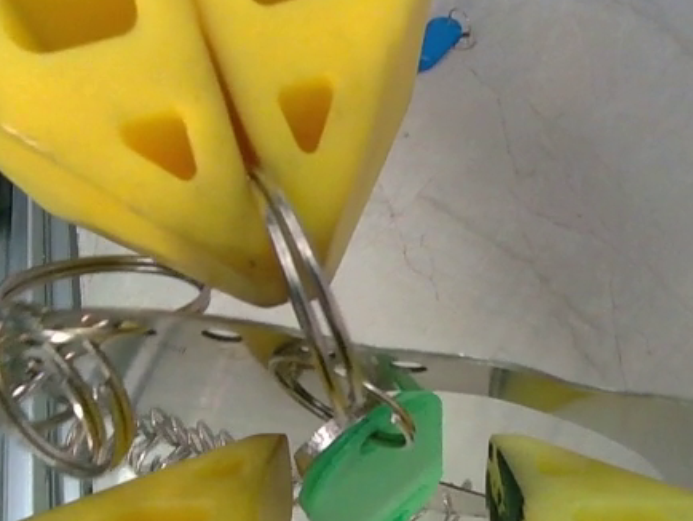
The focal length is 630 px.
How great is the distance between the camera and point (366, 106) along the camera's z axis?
5.7 cm

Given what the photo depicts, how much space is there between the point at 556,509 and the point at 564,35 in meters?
0.356

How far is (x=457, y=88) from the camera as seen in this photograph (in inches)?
13.74

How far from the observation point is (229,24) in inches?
2.08

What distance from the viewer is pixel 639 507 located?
0.229 ft

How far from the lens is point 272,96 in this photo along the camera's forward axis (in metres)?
0.054

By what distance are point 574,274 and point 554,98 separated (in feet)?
0.376

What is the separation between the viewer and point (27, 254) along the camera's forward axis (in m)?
0.312

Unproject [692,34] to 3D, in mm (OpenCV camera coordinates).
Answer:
(206, -135, 356)

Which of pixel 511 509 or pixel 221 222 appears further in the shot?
pixel 511 509

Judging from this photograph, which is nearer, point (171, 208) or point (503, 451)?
point (171, 208)

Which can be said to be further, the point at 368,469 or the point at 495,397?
the point at 495,397

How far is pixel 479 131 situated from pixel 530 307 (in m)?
0.108

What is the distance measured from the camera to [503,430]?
0.241 meters

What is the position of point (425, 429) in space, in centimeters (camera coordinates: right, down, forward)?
(1.3, 2.8, 10.4)

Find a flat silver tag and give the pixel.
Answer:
(602,408)

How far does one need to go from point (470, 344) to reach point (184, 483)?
19.9cm

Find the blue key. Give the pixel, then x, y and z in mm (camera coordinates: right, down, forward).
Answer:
(438, 40), at (55, -131, 365)

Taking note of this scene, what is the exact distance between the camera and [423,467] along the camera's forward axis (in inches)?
4.20

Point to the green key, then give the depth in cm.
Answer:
(374, 473), 10.1 cm
